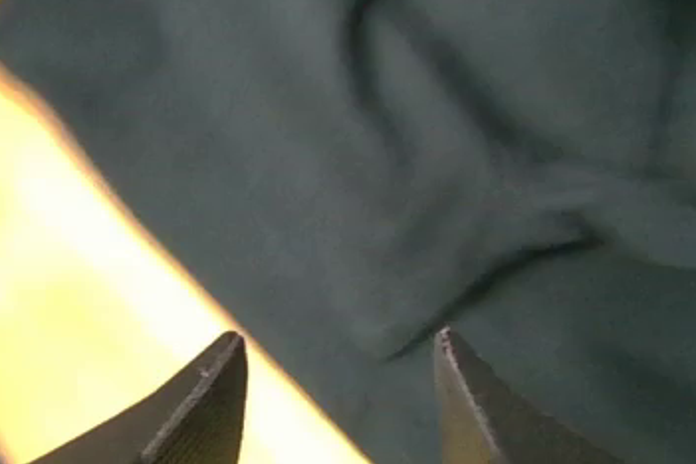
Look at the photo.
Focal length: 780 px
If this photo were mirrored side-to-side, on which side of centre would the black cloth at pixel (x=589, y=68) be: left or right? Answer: Left.
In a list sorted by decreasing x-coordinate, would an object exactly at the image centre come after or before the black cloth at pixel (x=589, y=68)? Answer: After.
